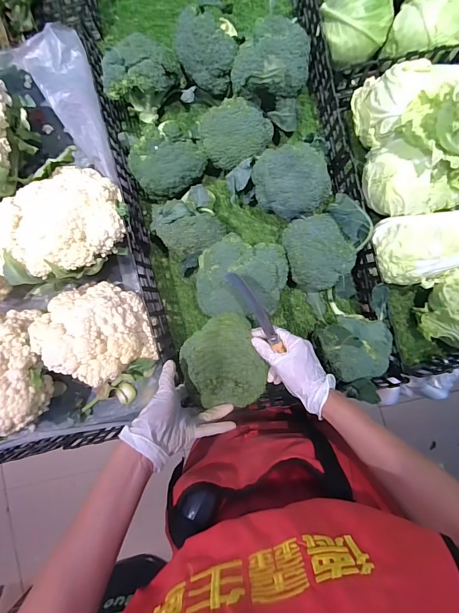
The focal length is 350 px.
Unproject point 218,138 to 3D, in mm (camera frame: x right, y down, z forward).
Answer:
(-19, -269, 567)

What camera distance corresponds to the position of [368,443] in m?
0.42

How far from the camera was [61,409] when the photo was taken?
2.293 feet

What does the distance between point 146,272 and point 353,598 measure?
513 mm

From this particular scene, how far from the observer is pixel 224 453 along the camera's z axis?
0.51 meters

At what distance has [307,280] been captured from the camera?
1.935ft

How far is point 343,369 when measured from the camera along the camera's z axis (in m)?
0.56

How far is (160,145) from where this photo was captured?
1.835 feet

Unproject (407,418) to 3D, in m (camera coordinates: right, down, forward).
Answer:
(0.699, 0.440, 1.384)

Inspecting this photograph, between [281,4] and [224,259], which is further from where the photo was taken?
[281,4]

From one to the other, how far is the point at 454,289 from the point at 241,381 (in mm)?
349

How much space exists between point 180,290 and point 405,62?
0.51 metres

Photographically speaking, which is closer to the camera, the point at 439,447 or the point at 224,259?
the point at 224,259

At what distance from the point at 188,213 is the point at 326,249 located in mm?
223

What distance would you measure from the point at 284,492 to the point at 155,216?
45.0 centimetres

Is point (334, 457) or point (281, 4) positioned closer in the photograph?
point (334, 457)

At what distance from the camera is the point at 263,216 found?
0.66m

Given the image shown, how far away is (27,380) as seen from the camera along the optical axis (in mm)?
558

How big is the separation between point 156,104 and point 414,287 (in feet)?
1.82

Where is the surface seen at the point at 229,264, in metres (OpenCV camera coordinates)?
(0.000, -0.064, 0.532)

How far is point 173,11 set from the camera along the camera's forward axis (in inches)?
25.20

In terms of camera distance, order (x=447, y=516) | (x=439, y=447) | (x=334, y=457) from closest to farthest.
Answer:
(x=447, y=516) → (x=334, y=457) → (x=439, y=447)

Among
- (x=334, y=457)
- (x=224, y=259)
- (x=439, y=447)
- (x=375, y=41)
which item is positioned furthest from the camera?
(x=439, y=447)
